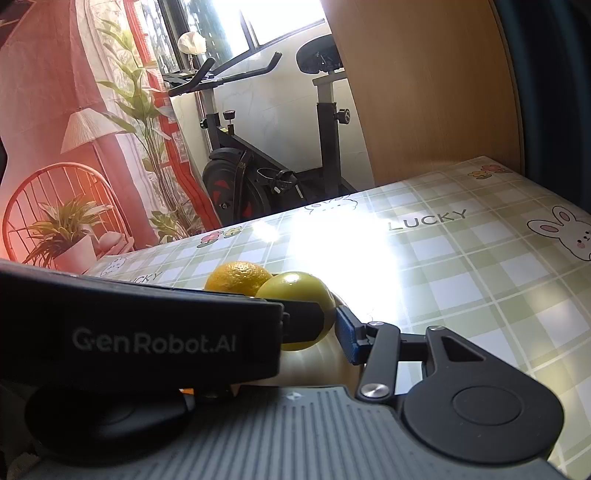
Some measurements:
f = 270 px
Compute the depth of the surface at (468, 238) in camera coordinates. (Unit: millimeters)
215mm
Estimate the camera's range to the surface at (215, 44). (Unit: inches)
50.1in
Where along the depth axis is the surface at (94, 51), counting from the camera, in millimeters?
601mm
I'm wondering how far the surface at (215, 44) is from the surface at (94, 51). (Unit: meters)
0.870m
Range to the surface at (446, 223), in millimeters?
248mm
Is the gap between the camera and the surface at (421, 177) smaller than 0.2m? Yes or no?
no
